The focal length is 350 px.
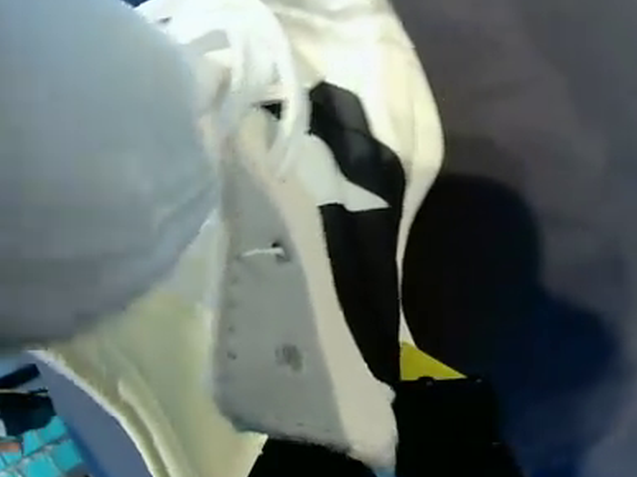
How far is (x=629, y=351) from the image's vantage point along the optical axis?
0.112m

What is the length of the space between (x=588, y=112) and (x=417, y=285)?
113 mm

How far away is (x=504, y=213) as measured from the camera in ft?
0.432

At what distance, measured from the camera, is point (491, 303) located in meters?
0.137

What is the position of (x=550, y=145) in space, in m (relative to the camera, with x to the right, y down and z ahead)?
(0.099, -0.040, 0.121)

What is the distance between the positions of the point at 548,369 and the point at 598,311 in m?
0.036

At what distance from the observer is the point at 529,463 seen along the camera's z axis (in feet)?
0.436

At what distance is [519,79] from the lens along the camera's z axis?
12.3cm

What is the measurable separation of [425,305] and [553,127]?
3.90 inches

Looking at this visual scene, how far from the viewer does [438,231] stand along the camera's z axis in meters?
0.142

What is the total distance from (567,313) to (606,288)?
23 mm

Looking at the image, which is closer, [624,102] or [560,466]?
[624,102]

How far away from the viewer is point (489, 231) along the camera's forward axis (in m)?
0.135

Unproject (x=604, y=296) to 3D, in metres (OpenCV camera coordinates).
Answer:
(0.127, 0.030, 0.117)

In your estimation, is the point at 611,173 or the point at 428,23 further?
the point at 428,23

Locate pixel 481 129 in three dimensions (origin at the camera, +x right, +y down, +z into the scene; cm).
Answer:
(6.9, -4.7, 13.2)

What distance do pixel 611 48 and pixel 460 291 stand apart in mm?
144

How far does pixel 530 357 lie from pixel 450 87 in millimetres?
130

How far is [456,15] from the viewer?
0.425 feet

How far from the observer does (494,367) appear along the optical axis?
0.138 m
